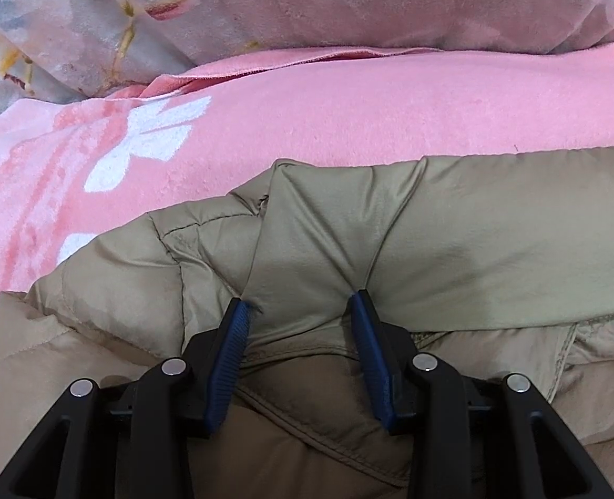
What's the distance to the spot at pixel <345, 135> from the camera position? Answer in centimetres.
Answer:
16.5
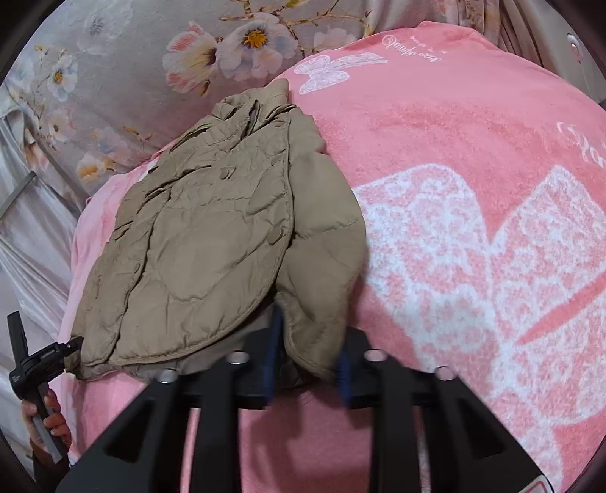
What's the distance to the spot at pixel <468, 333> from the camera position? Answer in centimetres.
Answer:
8.6
